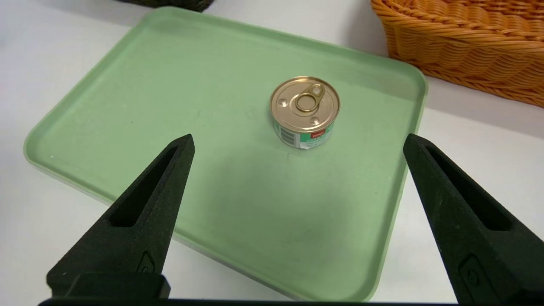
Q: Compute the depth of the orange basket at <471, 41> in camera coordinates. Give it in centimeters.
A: 23 centimeters
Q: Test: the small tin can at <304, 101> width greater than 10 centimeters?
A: no
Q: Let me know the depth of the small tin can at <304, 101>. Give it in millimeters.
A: 268 millimeters
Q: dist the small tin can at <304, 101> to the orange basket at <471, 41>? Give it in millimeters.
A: 148 millimeters
